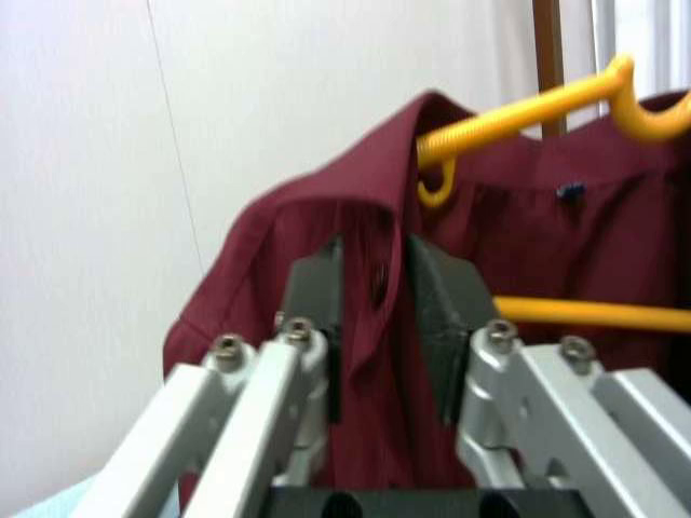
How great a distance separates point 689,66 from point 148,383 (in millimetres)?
1183

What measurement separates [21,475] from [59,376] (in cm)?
11.6

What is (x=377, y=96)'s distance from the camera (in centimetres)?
67.5

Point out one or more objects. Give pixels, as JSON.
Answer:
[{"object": "shirt", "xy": [281, 248]}, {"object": "hanger", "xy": [519, 113]}]

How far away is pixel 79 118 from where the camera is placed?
0.50 meters

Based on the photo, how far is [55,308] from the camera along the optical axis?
0.50 m

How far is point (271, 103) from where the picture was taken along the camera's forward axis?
597 millimetres

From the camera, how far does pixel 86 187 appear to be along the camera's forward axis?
0.50 m

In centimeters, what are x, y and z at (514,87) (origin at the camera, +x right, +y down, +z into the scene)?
(40.7, -30.7, 81.8)

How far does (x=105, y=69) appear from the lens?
0.51 meters

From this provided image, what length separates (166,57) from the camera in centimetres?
53.0

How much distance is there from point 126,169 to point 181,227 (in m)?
0.10

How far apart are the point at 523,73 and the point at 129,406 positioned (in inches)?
37.82

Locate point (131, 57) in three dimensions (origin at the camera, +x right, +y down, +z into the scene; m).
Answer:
(-0.312, -0.227, 0.515)

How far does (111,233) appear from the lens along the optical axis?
52.1 cm

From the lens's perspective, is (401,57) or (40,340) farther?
(401,57)

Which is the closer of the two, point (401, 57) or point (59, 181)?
point (59, 181)
